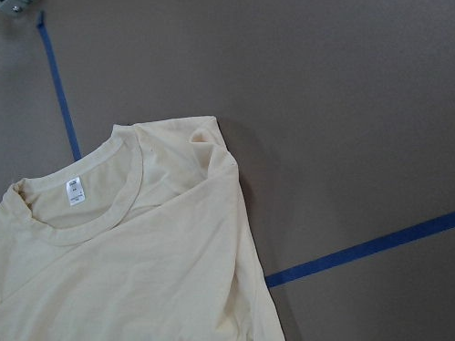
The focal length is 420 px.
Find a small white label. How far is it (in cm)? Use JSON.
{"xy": [77, 195], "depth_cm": 43.5}
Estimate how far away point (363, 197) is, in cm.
31.5
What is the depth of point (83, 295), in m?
0.418
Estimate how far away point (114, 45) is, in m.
0.423
